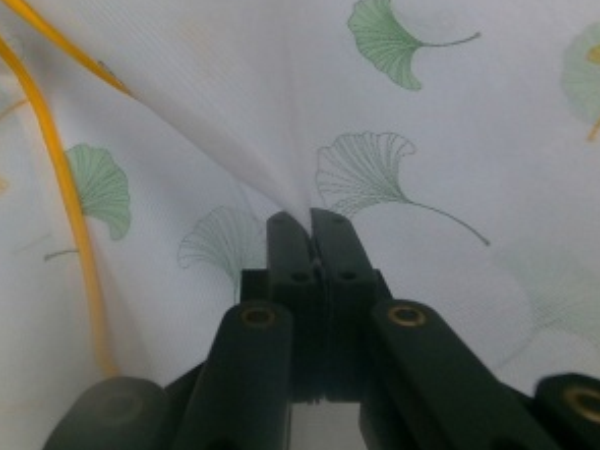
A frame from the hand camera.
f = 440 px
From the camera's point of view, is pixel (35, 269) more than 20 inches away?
no
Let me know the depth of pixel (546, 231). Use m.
Roughly 0.186 metres from the viewpoint.
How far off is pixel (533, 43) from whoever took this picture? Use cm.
Roughly 20.8 centimetres.
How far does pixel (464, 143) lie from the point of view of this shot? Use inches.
7.7 inches from the camera.
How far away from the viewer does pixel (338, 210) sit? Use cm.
Somewhere near 18.8 centimetres.
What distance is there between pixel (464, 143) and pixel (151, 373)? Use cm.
About 16.2 centimetres apart.
